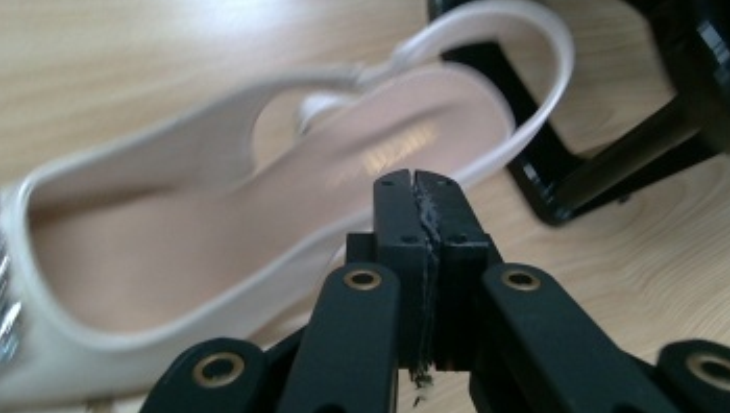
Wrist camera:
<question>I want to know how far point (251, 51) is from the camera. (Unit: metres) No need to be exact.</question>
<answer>0.23 metres, roughly.</answer>
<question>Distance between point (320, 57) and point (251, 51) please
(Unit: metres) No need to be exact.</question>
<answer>About 0.04 metres apart.</answer>
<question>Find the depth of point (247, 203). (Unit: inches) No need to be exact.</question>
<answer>Depth: 7 inches.</answer>
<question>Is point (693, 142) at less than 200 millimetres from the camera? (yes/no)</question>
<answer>no</answer>
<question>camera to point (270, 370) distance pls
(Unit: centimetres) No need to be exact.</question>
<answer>6 centimetres, roughly.</answer>
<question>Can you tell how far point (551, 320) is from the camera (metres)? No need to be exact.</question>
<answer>That's 0.07 metres.</answer>
